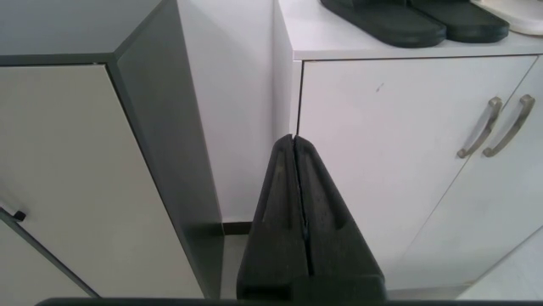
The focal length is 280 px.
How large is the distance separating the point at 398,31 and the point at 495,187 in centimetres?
31.3

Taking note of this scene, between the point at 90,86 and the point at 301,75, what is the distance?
202 mm

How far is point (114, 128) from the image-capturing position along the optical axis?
0.296 m

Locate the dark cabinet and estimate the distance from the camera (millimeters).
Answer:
(51, 170), 329 millimeters

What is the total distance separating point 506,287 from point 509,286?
0.010 metres

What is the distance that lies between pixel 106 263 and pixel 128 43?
39.6cm

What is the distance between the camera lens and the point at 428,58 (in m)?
0.251

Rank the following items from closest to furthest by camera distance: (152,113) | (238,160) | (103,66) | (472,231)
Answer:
(103,66)
(152,113)
(472,231)
(238,160)

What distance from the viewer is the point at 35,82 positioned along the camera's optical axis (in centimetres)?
25.4

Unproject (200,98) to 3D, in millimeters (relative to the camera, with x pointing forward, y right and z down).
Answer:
(548, -139, -117)

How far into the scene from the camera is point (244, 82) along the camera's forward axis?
0.528 meters

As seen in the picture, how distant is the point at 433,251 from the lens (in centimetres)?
53.5

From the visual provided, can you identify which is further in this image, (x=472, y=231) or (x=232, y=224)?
(x=232, y=224)

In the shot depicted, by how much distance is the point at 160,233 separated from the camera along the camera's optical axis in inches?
17.02

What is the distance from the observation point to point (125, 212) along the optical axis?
1.283ft

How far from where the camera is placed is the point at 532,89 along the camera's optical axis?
28.1cm

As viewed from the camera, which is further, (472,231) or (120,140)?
(472,231)

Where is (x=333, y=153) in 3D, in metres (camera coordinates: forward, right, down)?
(0.330, 0.075, -0.004)
